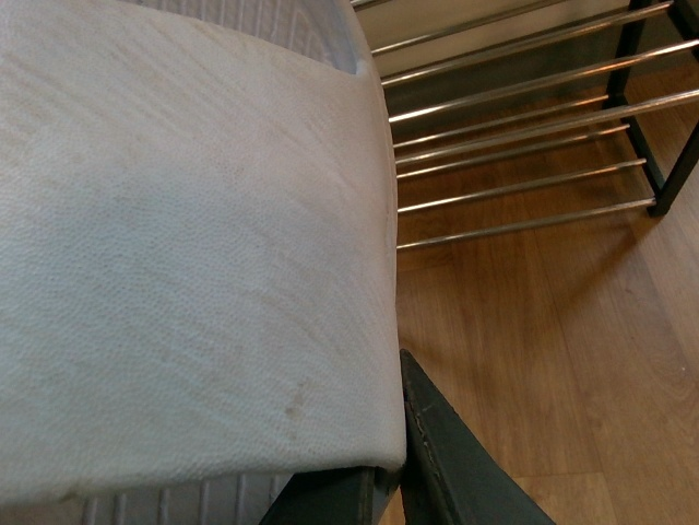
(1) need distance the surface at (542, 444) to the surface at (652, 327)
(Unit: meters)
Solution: approximately 0.178 m
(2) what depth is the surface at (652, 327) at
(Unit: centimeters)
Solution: approximately 47.4 cm
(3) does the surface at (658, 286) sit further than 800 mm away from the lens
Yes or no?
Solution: no
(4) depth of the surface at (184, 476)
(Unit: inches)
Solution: approximately 2.2 in
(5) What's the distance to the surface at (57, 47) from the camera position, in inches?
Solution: approximately 2.5 in
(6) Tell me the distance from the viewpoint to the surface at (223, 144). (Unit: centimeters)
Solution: approximately 6.7 cm
